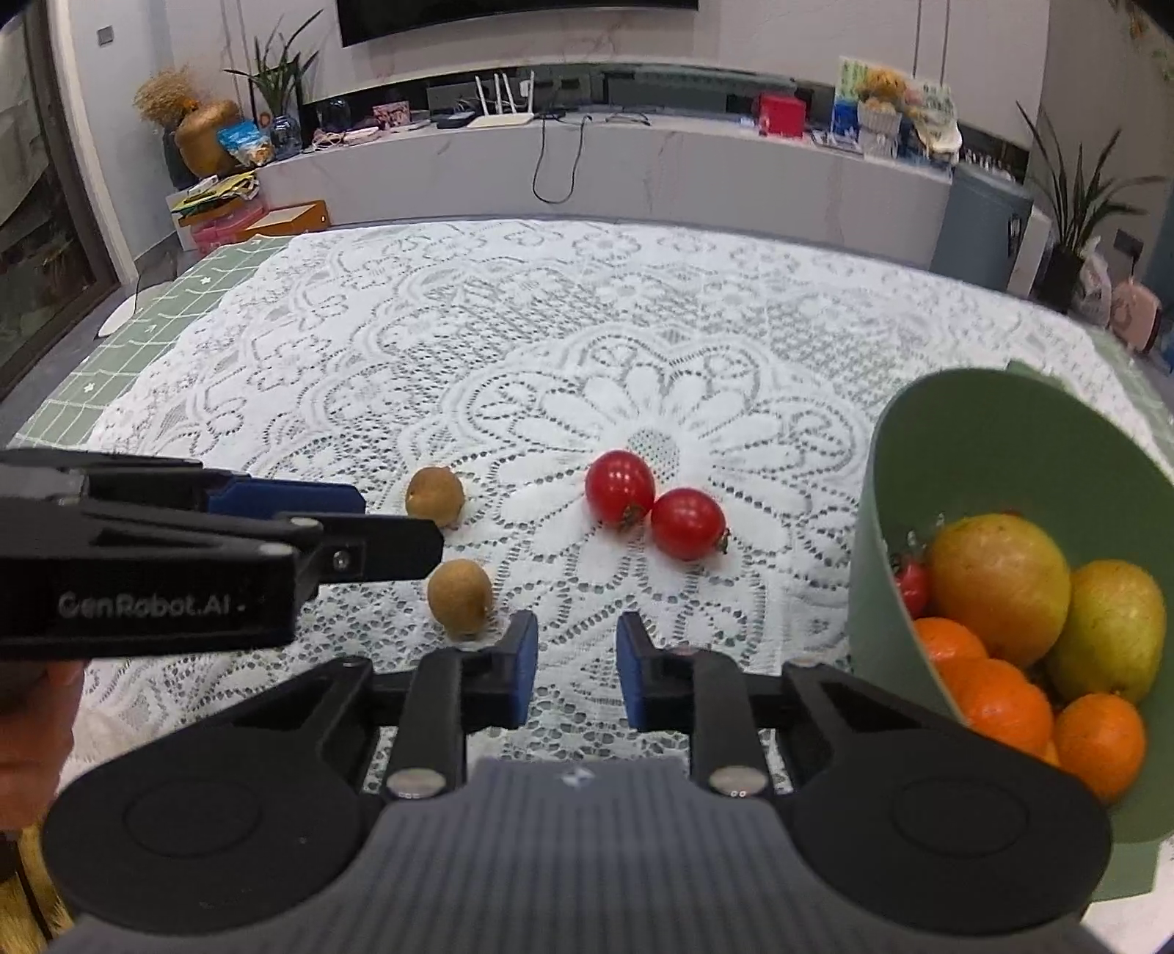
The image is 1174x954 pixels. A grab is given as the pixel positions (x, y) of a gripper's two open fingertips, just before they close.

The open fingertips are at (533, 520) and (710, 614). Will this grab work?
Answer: No

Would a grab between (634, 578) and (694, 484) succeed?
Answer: Yes

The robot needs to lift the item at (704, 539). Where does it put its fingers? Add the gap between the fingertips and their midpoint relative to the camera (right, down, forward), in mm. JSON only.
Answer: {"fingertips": [[575, 478], [742, 566]], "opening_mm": 86, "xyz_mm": [33, 11, 236]}

